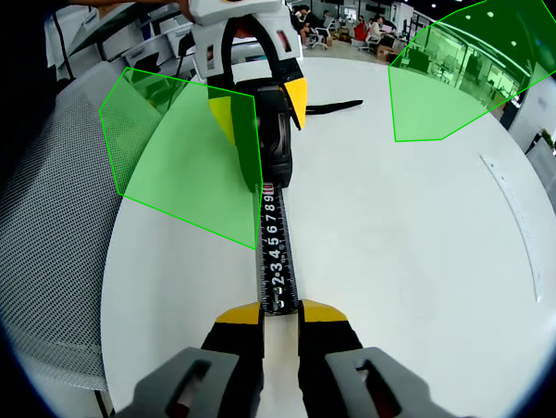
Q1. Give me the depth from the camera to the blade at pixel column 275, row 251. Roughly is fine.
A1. It's 14 centimetres away.

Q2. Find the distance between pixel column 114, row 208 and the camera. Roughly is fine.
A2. Approximately 20 centimetres.

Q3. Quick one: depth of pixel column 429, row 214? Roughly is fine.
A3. I'd estimate 15 centimetres.

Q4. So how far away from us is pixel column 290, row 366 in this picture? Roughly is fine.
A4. 10 centimetres.

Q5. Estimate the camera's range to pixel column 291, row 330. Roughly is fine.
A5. Around 11 centimetres.

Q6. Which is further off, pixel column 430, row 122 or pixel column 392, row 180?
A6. I'd go with pixel column 430, row 122.

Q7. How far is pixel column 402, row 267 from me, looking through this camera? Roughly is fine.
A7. Its depth is about 13 centimetres.

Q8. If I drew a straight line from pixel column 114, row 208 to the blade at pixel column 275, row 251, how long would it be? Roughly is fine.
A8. The distance is about 23 centimetres.

